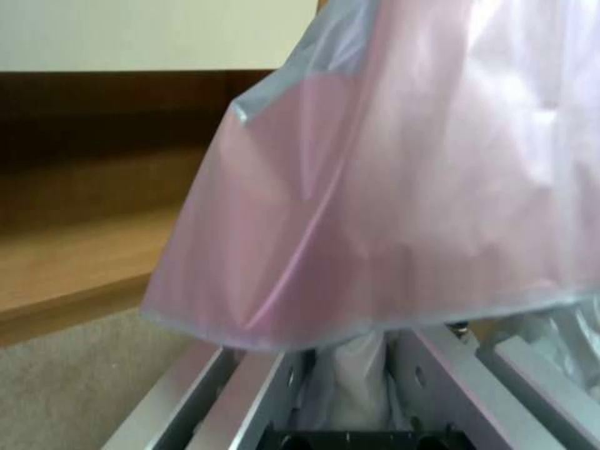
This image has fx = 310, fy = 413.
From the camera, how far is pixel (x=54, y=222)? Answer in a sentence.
Relative to the camera, pixel (x=54, y=222) sits at a depth of 41.2 cm.

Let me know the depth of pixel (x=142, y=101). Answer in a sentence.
The camera sees pixel (x=142, y=101) at a depth of 57.4 cm.

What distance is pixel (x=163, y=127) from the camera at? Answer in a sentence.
Pixel (x=163, y=127) sits 56.9 cm from the camera.

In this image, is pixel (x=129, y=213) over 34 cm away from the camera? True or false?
True

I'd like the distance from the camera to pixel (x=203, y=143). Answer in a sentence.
Measured from the camera, pixel (x=203, y=143) is 56.6 cm away.

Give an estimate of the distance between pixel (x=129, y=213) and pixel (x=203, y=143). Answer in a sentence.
The distance from pixel (x=129, y=213) to pixel (x=203, y=143) is 17.1 cm.

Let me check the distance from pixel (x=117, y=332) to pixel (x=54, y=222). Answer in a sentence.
In the real scene, pixel (x=117, y=332) and pixel (x=54, y=222) are separated by 14.1 cm, point to point.

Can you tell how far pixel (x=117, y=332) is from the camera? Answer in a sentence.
The camera is separated from pixel (x=117, y=332) by 41.9 cm.

